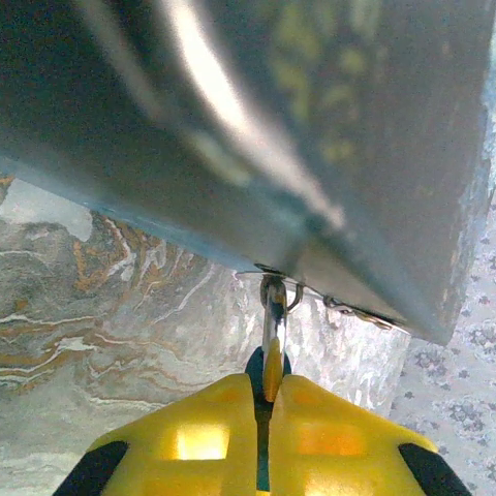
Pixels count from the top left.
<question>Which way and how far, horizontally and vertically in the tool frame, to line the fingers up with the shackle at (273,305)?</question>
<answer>0.2 centimetres right; 2.2 centimetres up</answer>
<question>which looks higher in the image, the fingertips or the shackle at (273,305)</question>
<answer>the shackle at (273,305)</answer>
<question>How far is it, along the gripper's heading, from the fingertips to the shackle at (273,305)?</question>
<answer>0.7 centimetres</answer>
